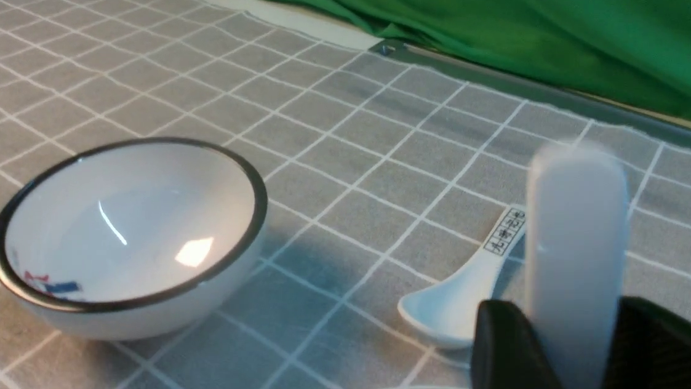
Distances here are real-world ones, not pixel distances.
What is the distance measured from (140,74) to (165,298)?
0.958 ft

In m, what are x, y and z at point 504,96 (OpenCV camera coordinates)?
(0.120, -0.074, 0.420)

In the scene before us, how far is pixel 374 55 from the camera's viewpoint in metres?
0.47

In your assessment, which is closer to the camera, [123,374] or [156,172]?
[123,374]

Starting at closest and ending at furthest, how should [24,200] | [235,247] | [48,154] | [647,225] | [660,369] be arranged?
[660,369] → [235,247] → [24,200] → [647,225] → [48,154]

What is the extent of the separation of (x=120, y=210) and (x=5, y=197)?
103 mm

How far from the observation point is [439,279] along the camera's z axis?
0.931 ft

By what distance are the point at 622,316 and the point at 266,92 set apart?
0.36 meters

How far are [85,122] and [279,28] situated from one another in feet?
0.65

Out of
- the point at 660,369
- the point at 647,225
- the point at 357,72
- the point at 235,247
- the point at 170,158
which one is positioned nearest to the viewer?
the point at 660,369

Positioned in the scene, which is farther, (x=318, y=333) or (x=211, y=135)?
(x=211, y=135)

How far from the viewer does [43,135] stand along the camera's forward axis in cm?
38.4

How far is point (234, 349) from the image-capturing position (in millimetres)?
252

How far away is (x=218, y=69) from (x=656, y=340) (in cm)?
41.5

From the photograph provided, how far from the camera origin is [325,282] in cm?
28.3

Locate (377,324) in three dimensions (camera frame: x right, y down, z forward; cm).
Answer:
(1.5, 6.1, 26.3)

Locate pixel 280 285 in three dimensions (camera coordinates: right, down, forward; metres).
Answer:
(-0.032, 0.046, 0.281)

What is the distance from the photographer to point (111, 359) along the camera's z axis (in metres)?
0.25

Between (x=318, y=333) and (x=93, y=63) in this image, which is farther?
(x=93, y=63)

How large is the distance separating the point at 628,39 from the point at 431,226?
0.21m

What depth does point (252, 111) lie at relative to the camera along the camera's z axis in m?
0.41

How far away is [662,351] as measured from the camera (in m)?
0.09

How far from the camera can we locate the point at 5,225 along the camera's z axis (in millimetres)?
240
